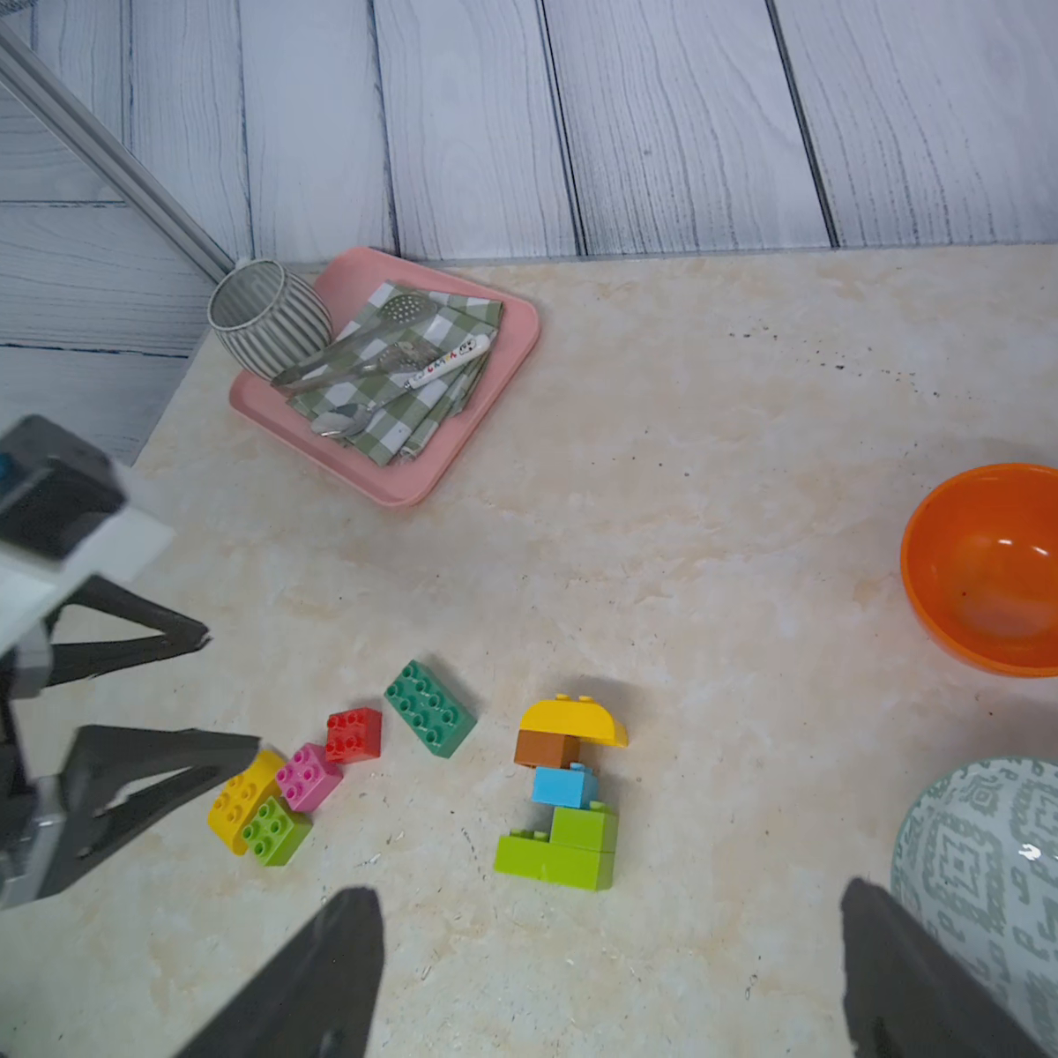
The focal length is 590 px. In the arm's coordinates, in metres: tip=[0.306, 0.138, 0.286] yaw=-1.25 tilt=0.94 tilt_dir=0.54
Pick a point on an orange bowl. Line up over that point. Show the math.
Orange bowl: pixel (1026, 560)
Going straight down, the gripper lands at: (756, 876)
Error right in the picture ≈ 0.162 m
Error up in the picture ≈ 0.149 m
Picture right, in the arm's axes = (cos(yaw), sin(yaw)) = (cos(-1.25), sin(-1.25)) = (0.315, -0.949)
Picture up, in the arm's axes = (-sin(yaw), cos(yaw)) = (0.949, 0.315)
Move = error right × picture right + error up × picture up = 0.162 × (0.315, -0.949) + 0.149 × (0.949, 0.315) = (0.192, -0.107) m
Goal = tip + move = (0.306, 0.138) + (0.192, -0.107) = (0.498, 0.031) m
Length of the move = √(0.192² + (-0.107)²) = 0.220 m
Lined up to begin with (within 0.02 m)? 0.220 ≥ 0.02, so no
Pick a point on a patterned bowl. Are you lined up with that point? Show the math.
Patterned bowl: pixel (1039, 872)
Going straight down, the gripper lands at: (756, 876)
Error right in the picture ≈ 0.134 m
Error up in the picture ≈ 0.004 m
Picture right, in the arm's axes = (cos(yaw), sin(yaw)) = (cos(-1.25), sin(-1.25)) = (0.315, -0.949)
Picture up, in the arm's axes = (-sin(yaw), cos(yaw)) = (0.949, 0.315)
Move = error right × picture right + error up × picture up = 0.134 × (0.315, -0.949) + 0.004 × (0.949, 0.315) = (0.046, -0.126) m
Goal = tip + move = (0.306, 0.138) + (0.046, -0.126) = (0.352, 0.012) m
Length of the move = √(0.046² + (-0.126)²) = 0.134 m
Lined up (within 0.02 m)? 0.134 ≥ 0.02, so no
